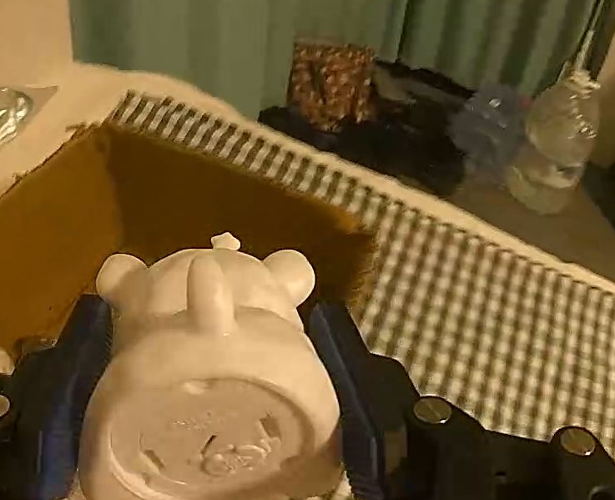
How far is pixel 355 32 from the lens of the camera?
183.8 cm

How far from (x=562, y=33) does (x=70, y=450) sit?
2.125 m

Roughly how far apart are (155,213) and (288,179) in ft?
0.575

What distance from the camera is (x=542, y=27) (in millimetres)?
1720

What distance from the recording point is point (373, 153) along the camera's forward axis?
1.528 metres

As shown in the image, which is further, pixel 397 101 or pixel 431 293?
pixel 397 101

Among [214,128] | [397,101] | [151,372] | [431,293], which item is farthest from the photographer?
[397,101]

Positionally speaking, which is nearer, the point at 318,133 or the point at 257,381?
the point at 257,381

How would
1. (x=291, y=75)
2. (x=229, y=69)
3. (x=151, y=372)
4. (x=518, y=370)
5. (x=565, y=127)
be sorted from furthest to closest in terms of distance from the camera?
1. (x=291, y=75)
2. (x=565, y=127)
3. (x=229, y=69)
4. (x=518, y=370)
5. (x=151, y=372)

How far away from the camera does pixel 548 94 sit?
1427mm

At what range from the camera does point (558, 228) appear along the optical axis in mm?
1547

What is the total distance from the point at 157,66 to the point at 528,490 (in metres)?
0.941

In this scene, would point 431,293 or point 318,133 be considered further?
point 318,133

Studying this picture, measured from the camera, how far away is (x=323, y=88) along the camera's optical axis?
1.595m

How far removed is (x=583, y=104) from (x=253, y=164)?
4.107ft

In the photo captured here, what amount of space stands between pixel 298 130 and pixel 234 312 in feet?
4.922

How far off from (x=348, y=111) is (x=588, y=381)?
1357mm

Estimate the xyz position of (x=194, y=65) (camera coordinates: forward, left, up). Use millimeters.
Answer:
(969, 222, 370)

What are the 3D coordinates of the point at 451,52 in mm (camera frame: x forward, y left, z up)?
(1981, -630, 794)

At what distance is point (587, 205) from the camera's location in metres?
1.656

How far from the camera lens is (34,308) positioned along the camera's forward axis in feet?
1.130

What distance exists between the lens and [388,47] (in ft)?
6.662

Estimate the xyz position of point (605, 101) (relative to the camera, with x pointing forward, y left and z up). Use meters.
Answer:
(1.718, -1.198, 0.518)
